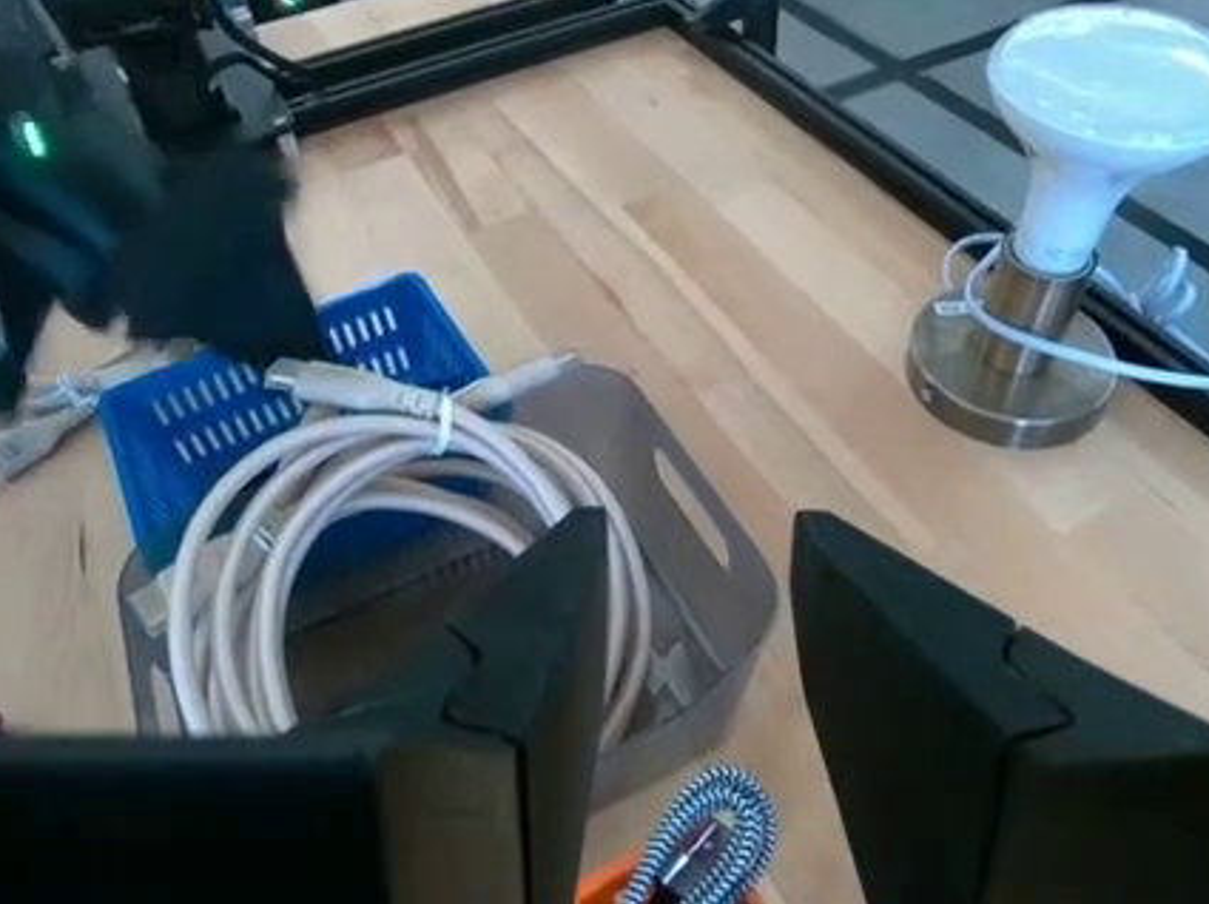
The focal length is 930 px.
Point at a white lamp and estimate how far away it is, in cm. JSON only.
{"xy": [1122, 83], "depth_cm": 33.7}
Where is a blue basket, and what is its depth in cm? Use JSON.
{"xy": [186, 419], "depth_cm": 42.6}
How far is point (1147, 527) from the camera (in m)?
0.402
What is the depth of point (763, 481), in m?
0.429
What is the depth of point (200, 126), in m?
0.608
